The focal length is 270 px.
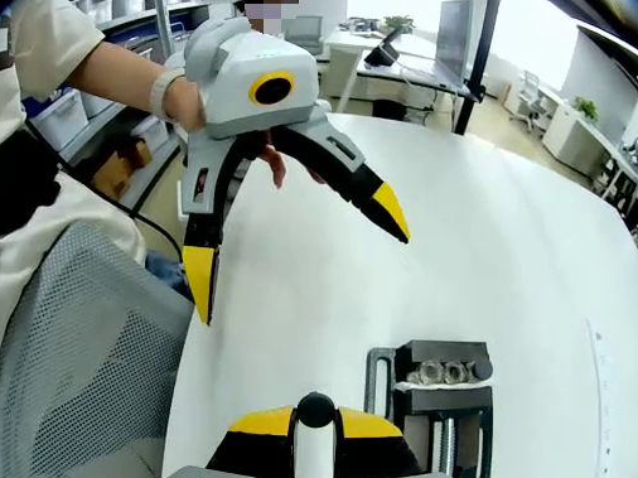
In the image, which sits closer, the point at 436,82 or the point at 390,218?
the point at 390,218

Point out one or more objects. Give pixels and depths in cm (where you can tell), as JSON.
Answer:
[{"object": "dark rubber stopper", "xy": [315, 410], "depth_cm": 10.6}, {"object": "vise", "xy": [436, 459]}]

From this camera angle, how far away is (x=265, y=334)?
24.4cm

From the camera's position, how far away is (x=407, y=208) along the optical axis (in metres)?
0.362

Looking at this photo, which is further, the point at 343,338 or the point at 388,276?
the point at 388,276

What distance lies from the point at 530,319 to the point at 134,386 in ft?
1.552

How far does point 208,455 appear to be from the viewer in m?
0.164

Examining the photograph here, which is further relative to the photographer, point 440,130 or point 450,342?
point 440,130

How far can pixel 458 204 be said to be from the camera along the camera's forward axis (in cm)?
37.7

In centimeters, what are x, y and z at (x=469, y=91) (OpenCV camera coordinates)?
(35.5, -36.7, 49.2)

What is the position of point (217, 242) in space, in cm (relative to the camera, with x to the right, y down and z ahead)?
(-6.4, 0.1, 16.1)

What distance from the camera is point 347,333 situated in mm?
247

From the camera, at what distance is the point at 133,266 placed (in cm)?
20.6

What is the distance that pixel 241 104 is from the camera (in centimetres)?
14.0

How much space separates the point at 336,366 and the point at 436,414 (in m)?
0.104

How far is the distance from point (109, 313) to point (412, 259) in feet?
1.094

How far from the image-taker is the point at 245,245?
314mm

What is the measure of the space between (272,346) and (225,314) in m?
0.062
